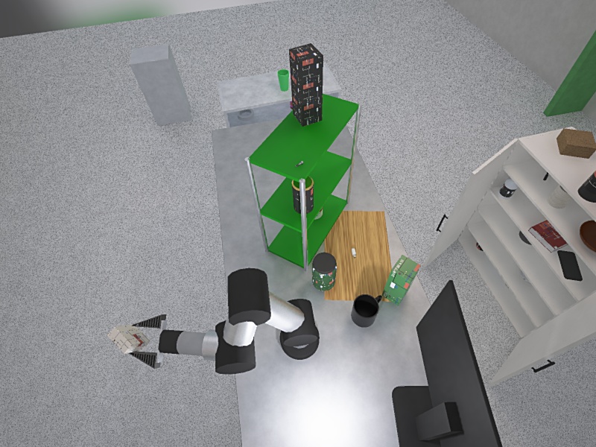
Prompt: Can you measure the box @ (400, 279) to point (494, 285)? Reply in plain English.
Response: The direct distance between the box @ (400, 279) and point (494, 285) works out to 1.37 metres.

Prompt: Measure the straight-line distance from the jar @ (324, 271) to the mug @ (365, 309). Reply in plain English.
Response: The straight-line distance between the jar @ (324, 271) and the mug @ (365, 309) is 0.21 metres.

Prompt: What's the range from the camera to the mug @ (365, 309)? Reply in plain English.
Response: Looking through the camera, the mug @ (365, 309) is about 1.17 metres away.

Prompt: distance camera the box @ (400, 279)
Reply in plain English.
Response: The box @ (400, 279) appears at a camera distance of 1.05 metres.

Prompt: Determine the additional camera distance of point (53, 275) over point (334, 266). Reply in plain English.
Response: The distance from the camera to point (53, 275) minus the distance to point (334, 266) comes out to 1.14 metres.

Prompt: Which sits in front relative to the camera, point (494, 285) or the jar @ (324, 271)? Reply in plain English.
Response: Point (494, 285) and the jar @ (324, 271) differ in depth, and the closer of them is the jar @ (324, 271).

Prompt: Between point (89, 431) and point (360, 342), which is at greater depth? Reply in plain English.
Response: Seen from the camera, of point (89, 431) and point (360, 342) the further one is point (89, 431).

